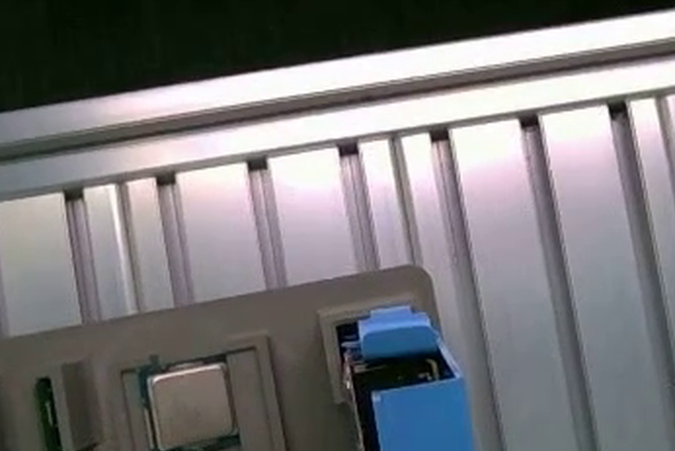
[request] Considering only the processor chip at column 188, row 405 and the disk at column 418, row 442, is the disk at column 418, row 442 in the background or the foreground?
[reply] The foreground
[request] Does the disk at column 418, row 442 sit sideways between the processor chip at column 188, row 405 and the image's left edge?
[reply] No
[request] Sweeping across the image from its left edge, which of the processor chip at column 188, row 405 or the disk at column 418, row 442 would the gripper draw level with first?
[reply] The processor chip
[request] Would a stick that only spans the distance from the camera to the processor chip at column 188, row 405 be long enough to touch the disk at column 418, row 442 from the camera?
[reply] Yes
